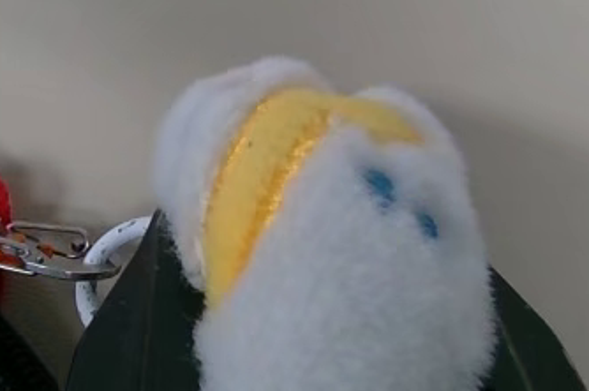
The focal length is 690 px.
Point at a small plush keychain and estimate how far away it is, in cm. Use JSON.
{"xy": [320, 212], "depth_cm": 6.2}
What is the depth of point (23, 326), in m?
0.110
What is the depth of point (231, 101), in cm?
7.6
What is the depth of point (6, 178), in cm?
13.3
